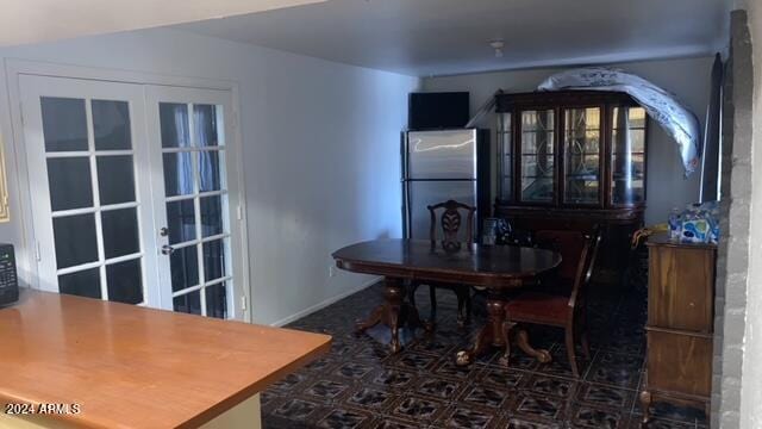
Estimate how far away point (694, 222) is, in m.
2.781
